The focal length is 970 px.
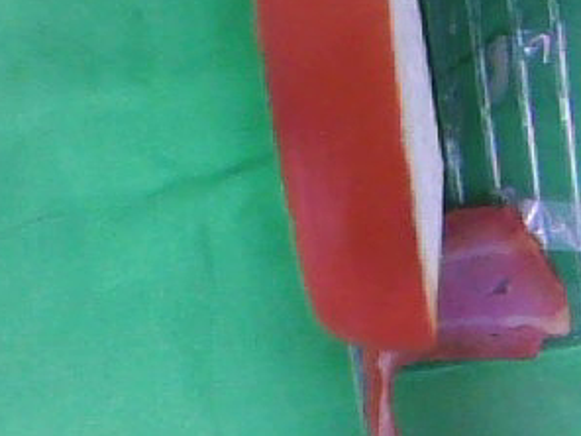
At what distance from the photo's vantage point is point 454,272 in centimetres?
29.2

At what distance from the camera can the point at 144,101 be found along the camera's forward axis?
0.279 m

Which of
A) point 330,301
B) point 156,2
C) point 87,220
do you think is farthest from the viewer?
point 87,220

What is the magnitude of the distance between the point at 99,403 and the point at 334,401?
7.4 cm

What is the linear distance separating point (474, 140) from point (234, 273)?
0.082m

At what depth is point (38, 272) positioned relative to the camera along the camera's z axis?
11.60 inches

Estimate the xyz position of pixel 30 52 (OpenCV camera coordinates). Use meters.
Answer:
(-0.075, -0.048, 0.273)

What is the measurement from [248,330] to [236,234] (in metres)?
0.031

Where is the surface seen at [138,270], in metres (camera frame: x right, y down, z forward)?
(-0.046, 0.016, 0.296)

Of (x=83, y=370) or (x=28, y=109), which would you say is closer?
(x=28, y=109)

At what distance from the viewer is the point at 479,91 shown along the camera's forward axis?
0.922ft

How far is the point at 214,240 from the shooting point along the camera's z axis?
29.4cm

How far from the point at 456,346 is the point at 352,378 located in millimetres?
34

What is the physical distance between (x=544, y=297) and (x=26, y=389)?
160 mm

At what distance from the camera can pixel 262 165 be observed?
28.7 centimetres

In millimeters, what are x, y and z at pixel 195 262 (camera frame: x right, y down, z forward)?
(-29, 13, 296)

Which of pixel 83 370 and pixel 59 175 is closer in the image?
pixel 59 175

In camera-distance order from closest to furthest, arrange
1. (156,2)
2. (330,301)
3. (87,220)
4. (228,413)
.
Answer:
(330,301)
(156,2)
(87,220)
(228,413)

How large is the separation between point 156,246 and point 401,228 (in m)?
0.151

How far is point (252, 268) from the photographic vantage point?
0.297 meters

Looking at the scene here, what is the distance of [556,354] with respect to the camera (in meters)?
0.310

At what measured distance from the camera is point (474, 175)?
28.8 centimetres

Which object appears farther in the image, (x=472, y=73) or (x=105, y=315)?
(x=105, y=315)
